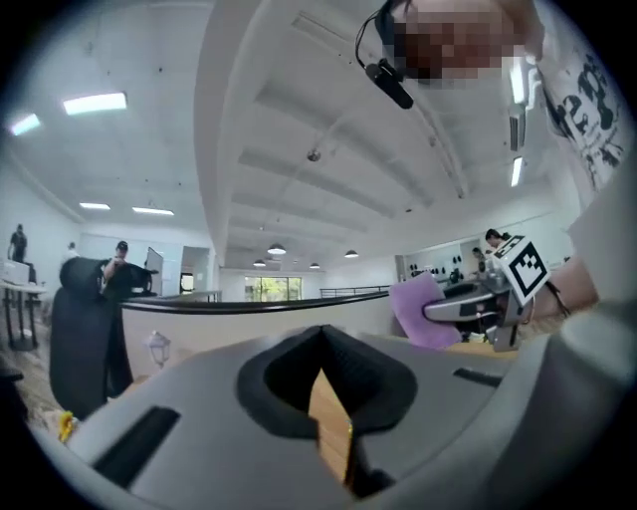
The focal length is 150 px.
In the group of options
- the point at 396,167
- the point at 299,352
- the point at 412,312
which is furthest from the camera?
the point at 396,167

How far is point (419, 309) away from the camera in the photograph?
0.209 m

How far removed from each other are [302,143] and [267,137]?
2.170ft

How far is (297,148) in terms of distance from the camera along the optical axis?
8.536ft

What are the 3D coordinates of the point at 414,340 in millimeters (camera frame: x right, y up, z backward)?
(157, -144, -200)

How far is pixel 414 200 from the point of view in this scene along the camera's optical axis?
4.259m

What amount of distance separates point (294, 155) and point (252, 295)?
4656 mm

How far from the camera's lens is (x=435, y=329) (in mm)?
184

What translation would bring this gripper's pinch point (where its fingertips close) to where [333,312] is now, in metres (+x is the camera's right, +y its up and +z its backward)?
(0.067, -0.242, -0.600)

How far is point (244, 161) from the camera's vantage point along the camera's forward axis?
105.11 inches

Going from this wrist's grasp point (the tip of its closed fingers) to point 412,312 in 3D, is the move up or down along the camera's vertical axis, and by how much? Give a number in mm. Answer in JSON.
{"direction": "down", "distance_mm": 45}

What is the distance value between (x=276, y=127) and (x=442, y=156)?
10.676 ft

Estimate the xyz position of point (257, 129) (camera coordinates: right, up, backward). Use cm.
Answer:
(-106.7, 213.6, -206.3)

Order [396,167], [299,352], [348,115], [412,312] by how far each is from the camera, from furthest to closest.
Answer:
[396,167] > [348,115] > [412,312] > [299,352]

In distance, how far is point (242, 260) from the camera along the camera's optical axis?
5650mm

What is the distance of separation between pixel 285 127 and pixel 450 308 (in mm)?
3048

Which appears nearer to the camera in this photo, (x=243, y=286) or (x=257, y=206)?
(x=257, y=206)

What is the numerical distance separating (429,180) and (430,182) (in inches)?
4.43

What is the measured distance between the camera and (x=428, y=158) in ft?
8.561

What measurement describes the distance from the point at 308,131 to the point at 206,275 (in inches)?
181.57

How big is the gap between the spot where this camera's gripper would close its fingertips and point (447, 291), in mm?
246

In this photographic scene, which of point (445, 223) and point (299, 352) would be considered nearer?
point (299, 352)

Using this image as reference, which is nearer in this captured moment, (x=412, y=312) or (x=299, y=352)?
(x=299, y=352)

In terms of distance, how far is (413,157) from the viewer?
2.679 metres

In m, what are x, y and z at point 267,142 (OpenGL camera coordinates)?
(-0.975, 2.084, -2.386)

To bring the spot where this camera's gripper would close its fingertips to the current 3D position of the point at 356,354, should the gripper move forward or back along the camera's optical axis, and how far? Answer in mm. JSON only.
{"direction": "back", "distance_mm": 44}

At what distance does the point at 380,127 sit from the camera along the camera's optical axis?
2.098 meters
